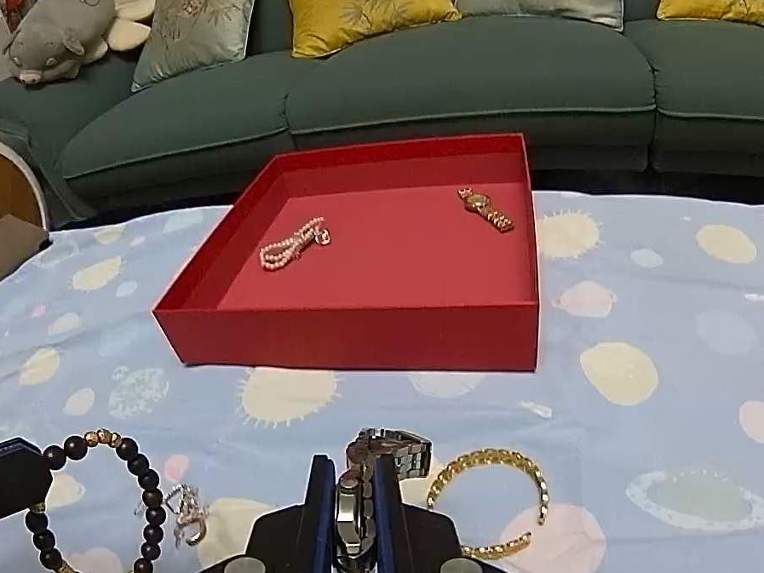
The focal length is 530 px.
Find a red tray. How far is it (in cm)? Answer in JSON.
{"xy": [353, 339], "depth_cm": 30.0}
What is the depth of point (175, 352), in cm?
37.8
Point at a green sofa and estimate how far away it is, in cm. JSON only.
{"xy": [523, 71], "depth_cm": 81.5}
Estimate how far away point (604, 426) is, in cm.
24.5
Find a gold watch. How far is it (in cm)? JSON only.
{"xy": [486, 209], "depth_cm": 41.8}
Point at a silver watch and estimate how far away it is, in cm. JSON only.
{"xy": [359, 522], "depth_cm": 11.1}
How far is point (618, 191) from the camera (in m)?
0.977
